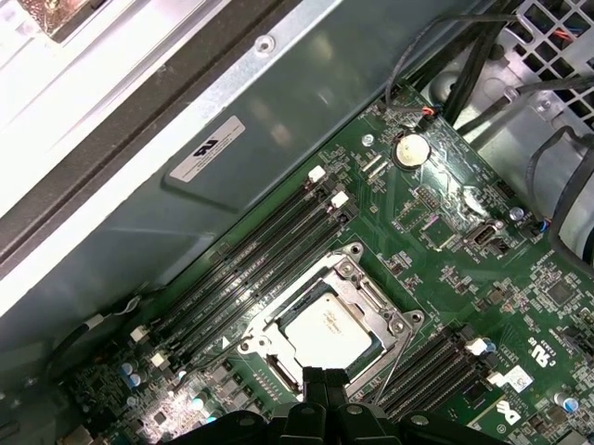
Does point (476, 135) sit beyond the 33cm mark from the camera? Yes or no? No.
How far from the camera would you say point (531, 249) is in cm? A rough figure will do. About 22cm.
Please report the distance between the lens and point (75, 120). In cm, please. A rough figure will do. About 28cm.
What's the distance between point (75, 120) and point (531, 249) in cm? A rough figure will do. About 33cm.
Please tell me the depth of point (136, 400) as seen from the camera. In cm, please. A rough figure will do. About 24cm.
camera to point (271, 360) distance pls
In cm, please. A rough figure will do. About 23cm.
